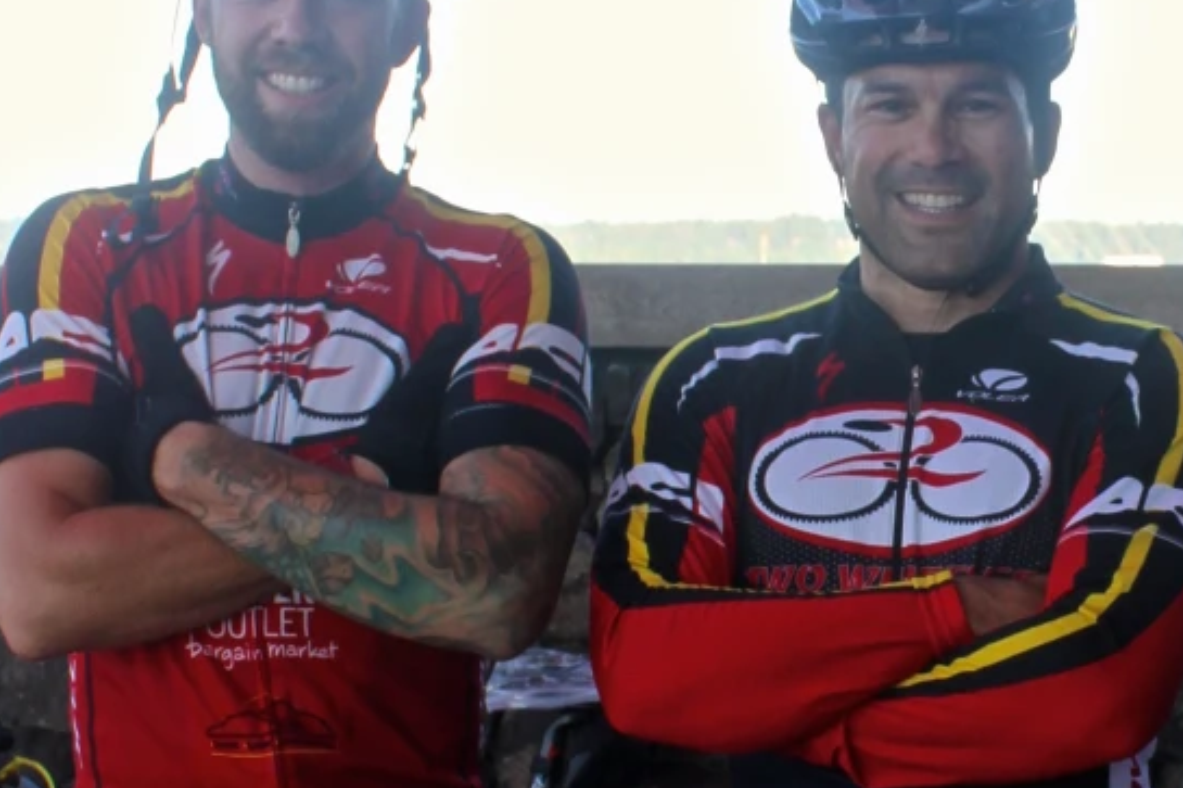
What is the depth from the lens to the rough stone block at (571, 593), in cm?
438.7
